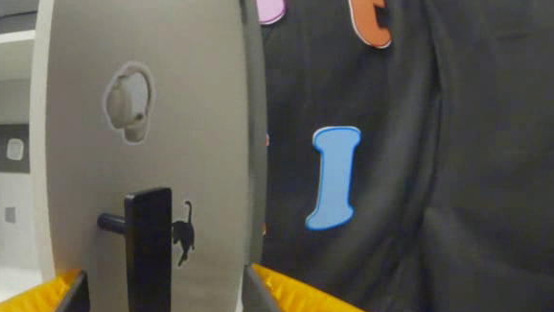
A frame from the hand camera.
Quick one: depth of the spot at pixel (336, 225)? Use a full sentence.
Looking through the camera, the spot at pixel (336, 225) is about 0.875 metres away.

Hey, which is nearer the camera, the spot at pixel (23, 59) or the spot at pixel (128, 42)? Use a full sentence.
Comparing how far the spot at pixel (23, 59) and the spot at pixel (128, 42) are from the camera, the nearer is the spot at pixel (128, 42).

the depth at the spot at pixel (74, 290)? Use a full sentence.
Along the camera's viewing axis, the spot at pixel (74, 290) is 0.102 metres out.

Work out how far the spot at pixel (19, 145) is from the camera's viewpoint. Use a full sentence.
In camera coordinates, the spot at pixel (19, 145) has a depth of 0.421 metres.

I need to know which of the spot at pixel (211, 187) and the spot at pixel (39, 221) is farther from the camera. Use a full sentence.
Out of the spot at pixel (211, 187) and the spot at pixel (39, 221), the one further from the camera is the spot at pixel (211, 187).

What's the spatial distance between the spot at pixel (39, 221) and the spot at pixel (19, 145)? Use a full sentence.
The distance separating the spot at pixel (39, 221) and the spot at pixel (19, 145) is roughly 0.490 metres.

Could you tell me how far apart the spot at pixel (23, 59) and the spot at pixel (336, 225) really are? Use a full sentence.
The actual distance between the spot at pixel (23, 59) and the spot at pixel (336, 225) is close to 0.874 metres.

